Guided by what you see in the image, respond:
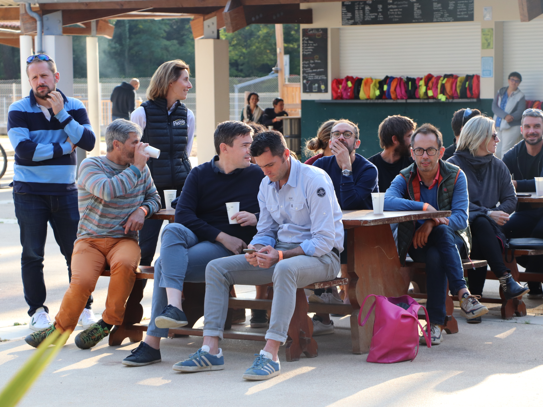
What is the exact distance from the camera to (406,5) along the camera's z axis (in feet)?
81.6

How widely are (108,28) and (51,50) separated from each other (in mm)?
6687

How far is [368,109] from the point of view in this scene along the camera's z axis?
28.2 meters

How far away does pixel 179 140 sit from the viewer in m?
11.7

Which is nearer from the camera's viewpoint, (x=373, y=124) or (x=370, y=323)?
(x=370, y=323)

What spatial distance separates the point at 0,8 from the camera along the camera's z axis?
35.7 metres

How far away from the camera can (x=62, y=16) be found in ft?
88.3

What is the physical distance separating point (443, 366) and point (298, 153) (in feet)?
74.5

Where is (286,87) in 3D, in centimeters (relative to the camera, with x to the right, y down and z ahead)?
(41, -317, 4461)

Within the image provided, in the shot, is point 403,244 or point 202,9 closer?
point 403,244

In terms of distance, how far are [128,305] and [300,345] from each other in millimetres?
1453

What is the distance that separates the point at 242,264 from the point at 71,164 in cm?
216

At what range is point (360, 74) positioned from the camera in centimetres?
2898

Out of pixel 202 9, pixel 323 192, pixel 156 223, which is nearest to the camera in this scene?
pixel 323 192

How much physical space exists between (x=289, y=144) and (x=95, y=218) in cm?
2122

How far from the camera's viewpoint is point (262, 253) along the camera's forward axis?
29.1ft

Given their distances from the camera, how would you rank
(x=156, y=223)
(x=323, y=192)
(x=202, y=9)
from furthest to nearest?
(x=202, y=9) > (x=156, y=223) > (x=323, y=192)

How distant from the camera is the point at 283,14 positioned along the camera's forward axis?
27.3 metres

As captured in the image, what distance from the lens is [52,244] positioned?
1886 cm

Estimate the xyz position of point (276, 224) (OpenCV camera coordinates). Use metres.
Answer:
(0.03, 0.13, 9.65)

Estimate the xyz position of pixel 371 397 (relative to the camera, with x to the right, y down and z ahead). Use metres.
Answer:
(0.48, 0.93, 7.85)

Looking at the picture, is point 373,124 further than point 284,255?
Yes

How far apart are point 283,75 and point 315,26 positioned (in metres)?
15.9
